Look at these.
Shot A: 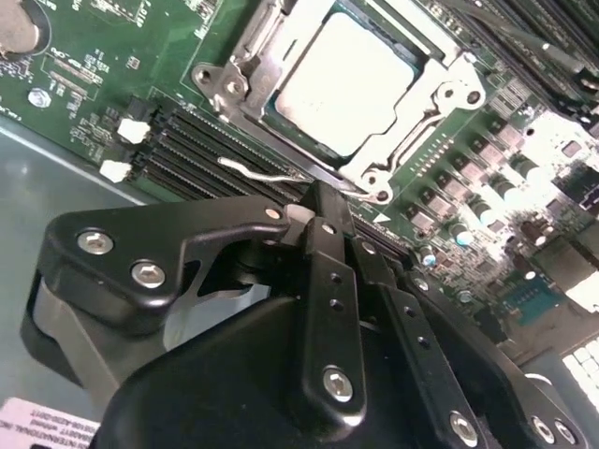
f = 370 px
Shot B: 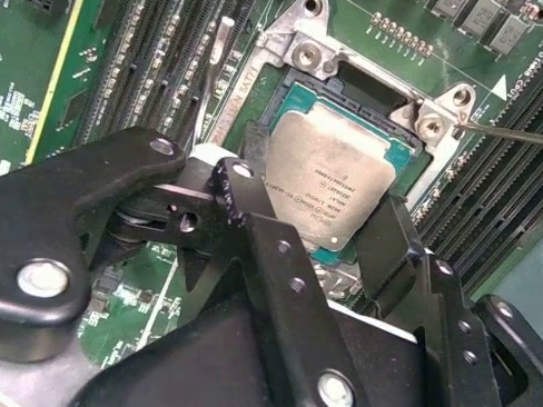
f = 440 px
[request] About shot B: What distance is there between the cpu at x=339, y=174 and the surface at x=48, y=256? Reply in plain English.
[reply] 101 millimeters
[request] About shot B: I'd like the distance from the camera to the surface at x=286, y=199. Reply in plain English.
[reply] It's 151 millimeters away.
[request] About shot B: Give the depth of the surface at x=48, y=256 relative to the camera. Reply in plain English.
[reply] I'd say 64 millimeters.
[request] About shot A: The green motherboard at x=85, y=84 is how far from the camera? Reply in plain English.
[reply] It's 151 millimeters away.
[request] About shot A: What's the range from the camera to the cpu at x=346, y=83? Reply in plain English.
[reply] Roughly 143 millimeters from the viewpoint.
